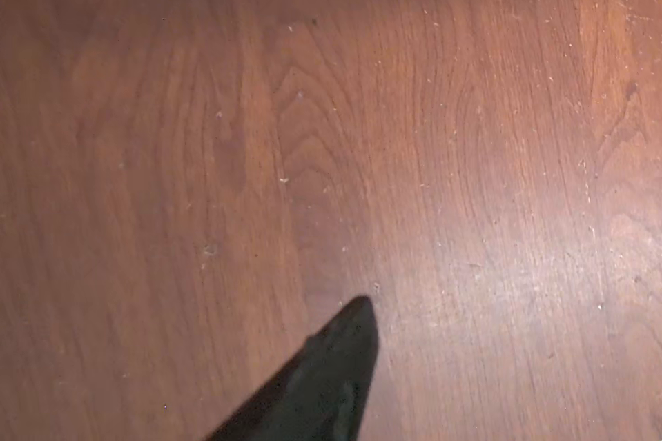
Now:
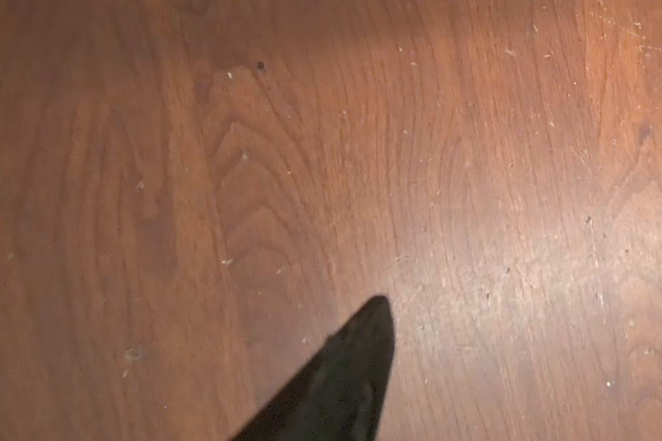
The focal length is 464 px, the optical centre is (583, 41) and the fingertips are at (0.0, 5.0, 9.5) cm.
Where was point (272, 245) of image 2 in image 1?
[319, 168]
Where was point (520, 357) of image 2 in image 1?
[523, 277]
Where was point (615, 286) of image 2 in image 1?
[605, 222]
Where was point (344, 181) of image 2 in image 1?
[378, 119]
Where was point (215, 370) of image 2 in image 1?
[272, 268]
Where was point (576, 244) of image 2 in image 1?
[571, 182]
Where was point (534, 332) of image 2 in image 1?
[535, 257]
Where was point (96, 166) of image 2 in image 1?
[187, 97]
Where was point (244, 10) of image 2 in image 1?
out of view
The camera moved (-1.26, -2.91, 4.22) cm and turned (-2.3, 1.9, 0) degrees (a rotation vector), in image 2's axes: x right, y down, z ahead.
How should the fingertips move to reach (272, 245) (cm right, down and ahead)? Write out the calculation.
In image 1: (319, 168)
Lens distortion: small
With the camera's turn undone = (319, 168) rotated by (2.3, -1.9, 0) degrees = (301, 150)
Disparity in y = 150 - 245 = -95 px
Pixels from centre = 150 - 41 = 109 px
Depth = (focal length * move down - pixels from centre * move ahead) / disparity = (464 * (-2.91) - 109 * 4.22) / (-95) = (-1350.24 - 459.98) / (-95) = -1810.22 / (-95) = 19.1 cm
Right of the camera: about -12.9 cm
Down from the camera: about 7.8 cm
Offset = (right, down, depth) - fingertips = (-12.9, 7.8, 19.1) - (0.0, 5.0, 9.5) = (-12.9, 2.8, 9.6) cm
Between the fingers? no
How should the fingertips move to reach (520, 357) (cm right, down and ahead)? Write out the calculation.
In image 1: (523, 277)
Lens distortion: small
With the camera's turn undone = (523, 277) rotated by (2.3, -1.9, 0) degrees = (509, 255)
Disparity in y = 255 - 357 = -102 px
Pixels from centre = 255 - 41 = 214 px
Depth = (focal length * move down - pixels from centre * move ahead) / disparity = (464 * (-2.91) - 214 * 4.22) / (-102) = (-1350.24 - 903.08) / (-102) = -2253.32 / (-102) = 22.1 cm
Right of the camera: about -3.0 cm
Down from the camera: about 14.1 cm
Offset = (right, down, depth) - fingertips = (-3.0, 14.1, 22.1) - (0.0, 5.0, 9.5) = (-3.0, 9.1, 12.6) cm
Between the fingers? no
